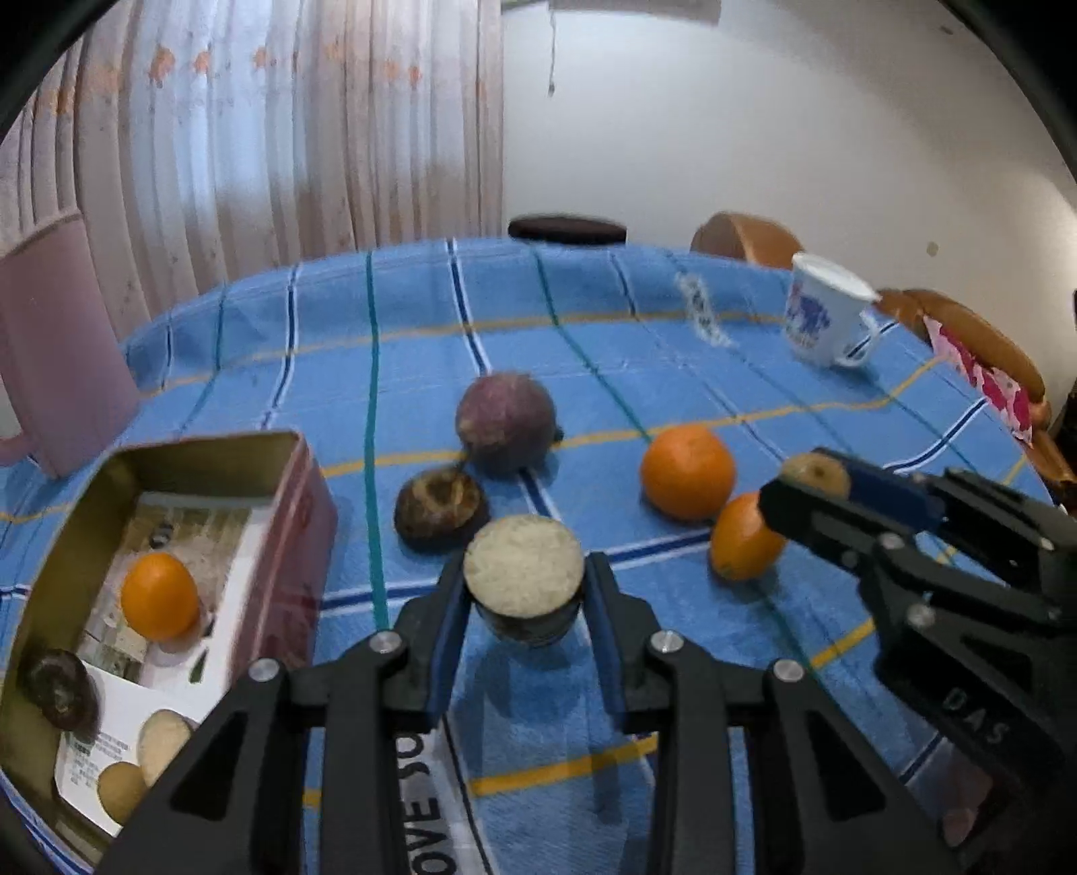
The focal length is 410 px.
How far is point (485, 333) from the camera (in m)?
0.330
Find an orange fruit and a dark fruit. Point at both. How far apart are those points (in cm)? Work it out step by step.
Orange fruit: pixel (686, 472), depth ≈ 17.3 cm
Dark fruit: pixel (443, 509), depth ≈ 16.4 cm
Offset across the image ≈ 10.5 cm
Depth offset = 17.3 − 16.4 = 0.9 cm
Total distance = √(offset across the image² + depth offset²) = √(10.5² + 0.9²) = 10.5 cm
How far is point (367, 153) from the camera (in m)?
1.071
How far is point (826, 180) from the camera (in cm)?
153.7
